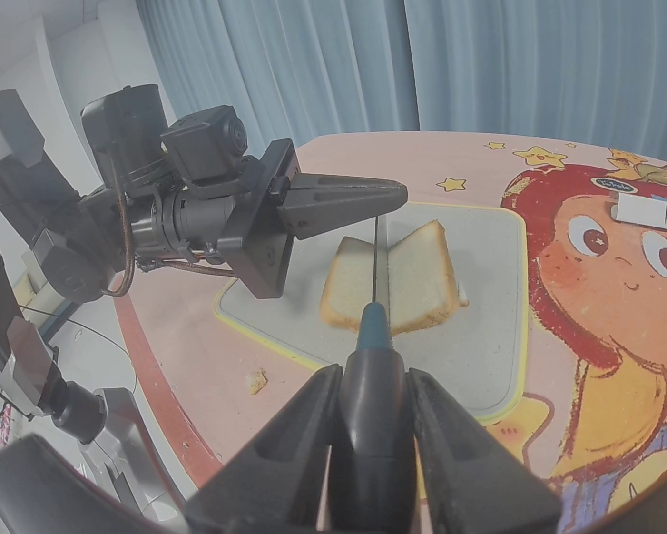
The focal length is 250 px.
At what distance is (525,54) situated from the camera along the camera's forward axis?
44.9cm

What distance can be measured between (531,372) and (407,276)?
0.102 m

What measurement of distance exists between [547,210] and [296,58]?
1374 millimetres

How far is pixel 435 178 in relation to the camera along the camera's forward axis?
0.947 feet

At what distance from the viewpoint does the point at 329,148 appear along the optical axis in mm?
501

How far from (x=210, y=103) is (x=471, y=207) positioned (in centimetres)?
238.2

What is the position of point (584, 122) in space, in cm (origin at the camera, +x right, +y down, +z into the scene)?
(77.9, -45.1, 44.6)

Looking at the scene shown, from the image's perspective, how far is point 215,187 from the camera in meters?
0.127

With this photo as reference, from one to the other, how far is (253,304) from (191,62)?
2.471 metres

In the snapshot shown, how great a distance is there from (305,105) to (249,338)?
1380 millimetres

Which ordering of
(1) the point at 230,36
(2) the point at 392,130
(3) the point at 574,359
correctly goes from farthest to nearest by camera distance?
(1) the point at 230,36
(2) the point at 392,130
(3) the point at 574,359

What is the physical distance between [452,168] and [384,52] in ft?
2.638

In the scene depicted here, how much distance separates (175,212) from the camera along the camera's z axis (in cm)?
14.1

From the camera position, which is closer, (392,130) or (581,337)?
(581,337)

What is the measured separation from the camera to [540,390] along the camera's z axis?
10.0 centimetres

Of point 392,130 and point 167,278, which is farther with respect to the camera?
point 392,130

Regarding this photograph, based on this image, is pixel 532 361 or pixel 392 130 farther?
pixel 392 130

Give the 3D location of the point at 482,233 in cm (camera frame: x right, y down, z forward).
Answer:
(13.1, -2.8, 19.2)

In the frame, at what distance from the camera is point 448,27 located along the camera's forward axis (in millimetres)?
547

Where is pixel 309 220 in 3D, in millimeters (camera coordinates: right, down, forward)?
(-14, -27, 143)

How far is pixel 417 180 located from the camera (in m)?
0.296

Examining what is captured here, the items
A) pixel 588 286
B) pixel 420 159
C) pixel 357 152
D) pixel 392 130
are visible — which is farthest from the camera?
pixel 392 130

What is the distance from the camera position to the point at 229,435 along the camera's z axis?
14.2 centimetres
